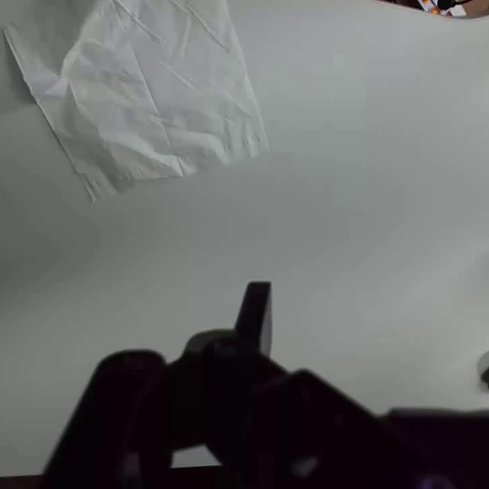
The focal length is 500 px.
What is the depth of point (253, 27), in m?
0.494
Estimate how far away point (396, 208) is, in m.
0.655
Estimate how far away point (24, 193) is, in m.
0.537
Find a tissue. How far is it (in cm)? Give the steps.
Pixel: (132, 63)
Endpoints: (41, 109), (241, 52)
Span in pixels = sqrt((241 - 41)^2 + (109 - 52)^2) = 208 px
Physical span ≈ 20.5 cm
Depth = focal length * physical span / span in pixels = 500 * 20.5 / 208 = 49.3 cm
